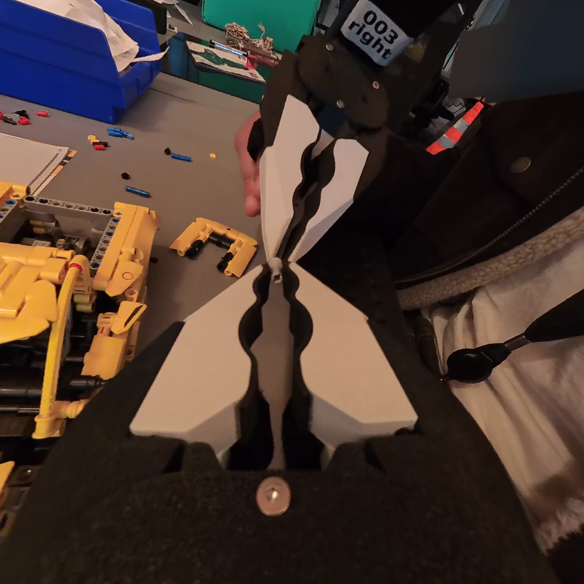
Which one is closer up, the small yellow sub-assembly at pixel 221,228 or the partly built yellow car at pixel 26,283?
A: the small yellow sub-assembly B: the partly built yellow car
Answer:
B
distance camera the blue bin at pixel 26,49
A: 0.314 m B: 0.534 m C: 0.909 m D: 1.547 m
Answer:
A
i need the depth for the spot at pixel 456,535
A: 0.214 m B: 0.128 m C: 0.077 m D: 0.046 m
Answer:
D
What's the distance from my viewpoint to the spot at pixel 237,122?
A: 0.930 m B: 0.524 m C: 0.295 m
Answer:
B
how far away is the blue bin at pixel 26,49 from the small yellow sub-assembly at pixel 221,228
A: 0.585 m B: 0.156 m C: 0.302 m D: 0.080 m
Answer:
C
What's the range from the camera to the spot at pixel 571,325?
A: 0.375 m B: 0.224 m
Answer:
B
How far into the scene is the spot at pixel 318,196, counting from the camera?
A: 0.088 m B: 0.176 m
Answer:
B
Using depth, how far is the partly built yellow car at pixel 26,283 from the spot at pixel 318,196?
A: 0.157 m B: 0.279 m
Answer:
A
